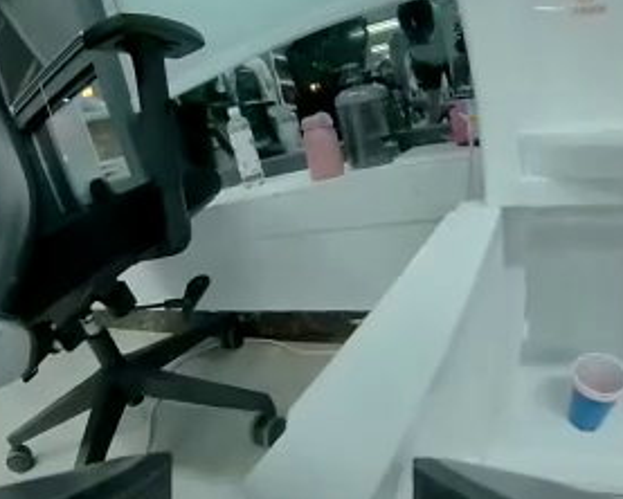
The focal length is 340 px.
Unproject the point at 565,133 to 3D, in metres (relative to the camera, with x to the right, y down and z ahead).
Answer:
(0.177, -0.084, 0.206)

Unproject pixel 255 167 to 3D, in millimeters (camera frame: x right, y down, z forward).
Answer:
(-152, -226, 913)

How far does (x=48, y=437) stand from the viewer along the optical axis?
0.629m

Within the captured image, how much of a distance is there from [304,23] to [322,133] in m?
0.405

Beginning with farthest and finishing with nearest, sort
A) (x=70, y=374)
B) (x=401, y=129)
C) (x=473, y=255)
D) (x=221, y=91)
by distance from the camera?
(x=221, y=91) → (x=70, y=374) → (x=401, y=129) → (x=473, y=255)

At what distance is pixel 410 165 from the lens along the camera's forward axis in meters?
0.590

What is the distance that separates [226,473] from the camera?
48.9 cm

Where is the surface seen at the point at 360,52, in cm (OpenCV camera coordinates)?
(14.0, -54.9, 88.9)

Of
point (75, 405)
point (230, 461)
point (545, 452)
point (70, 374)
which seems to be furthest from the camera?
point (70, 374)

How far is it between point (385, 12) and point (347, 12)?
0.099m

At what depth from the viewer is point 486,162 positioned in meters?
0.245

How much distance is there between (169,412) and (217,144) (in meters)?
0.910

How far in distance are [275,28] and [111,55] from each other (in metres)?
0.613

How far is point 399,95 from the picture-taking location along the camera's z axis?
906 millimetres

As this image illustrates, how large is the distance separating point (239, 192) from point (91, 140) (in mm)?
1120

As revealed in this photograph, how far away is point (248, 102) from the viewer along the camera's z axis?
1.094 m

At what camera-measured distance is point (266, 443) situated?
50.9 cm

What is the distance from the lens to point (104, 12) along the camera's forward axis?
3.190ft

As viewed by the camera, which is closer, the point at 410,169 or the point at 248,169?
the point at 410,169

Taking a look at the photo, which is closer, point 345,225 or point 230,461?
point 230,461

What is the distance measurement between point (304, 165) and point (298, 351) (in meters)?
0.506

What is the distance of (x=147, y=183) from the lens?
442 mm

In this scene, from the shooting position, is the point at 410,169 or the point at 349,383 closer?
the point at 349,383
